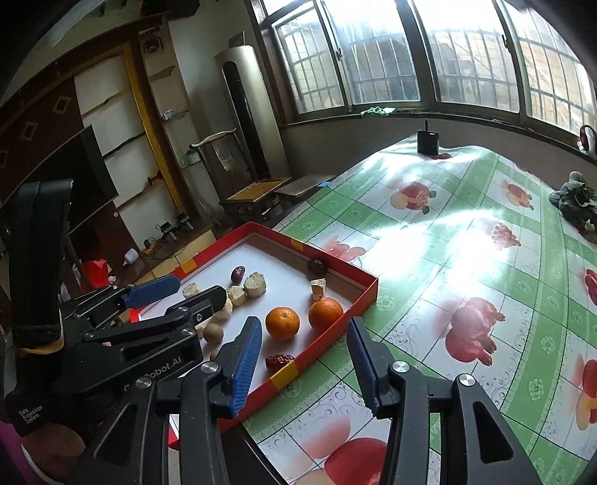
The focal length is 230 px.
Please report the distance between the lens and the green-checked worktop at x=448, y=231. 0.309 meters
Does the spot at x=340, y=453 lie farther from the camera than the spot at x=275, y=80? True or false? False
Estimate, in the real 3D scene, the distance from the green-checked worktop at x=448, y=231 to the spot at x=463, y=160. 0.259 meters
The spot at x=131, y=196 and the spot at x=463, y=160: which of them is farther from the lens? The spot at x=131, y=196
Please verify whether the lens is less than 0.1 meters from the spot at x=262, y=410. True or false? False
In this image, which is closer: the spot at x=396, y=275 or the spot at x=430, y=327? The spot at x=430, y=327
